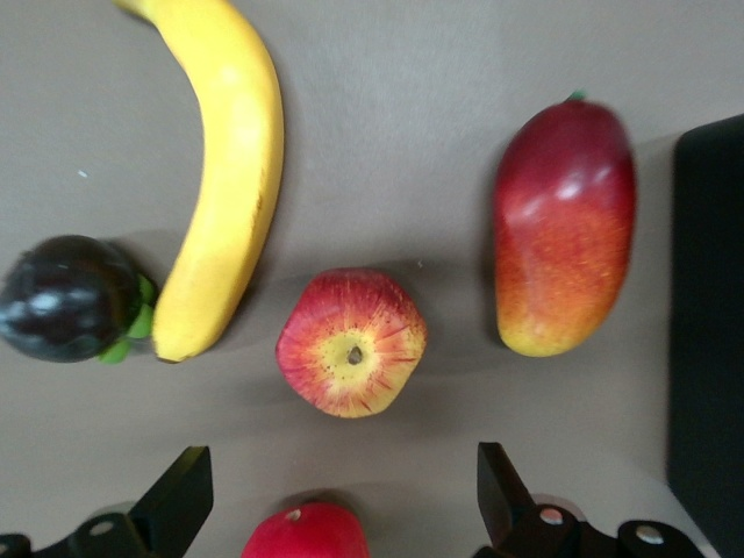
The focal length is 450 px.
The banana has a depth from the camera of 202 mm.
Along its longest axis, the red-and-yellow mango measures 115 mm.
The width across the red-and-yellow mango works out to 60 mm.
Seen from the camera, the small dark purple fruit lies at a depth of 202 mm.
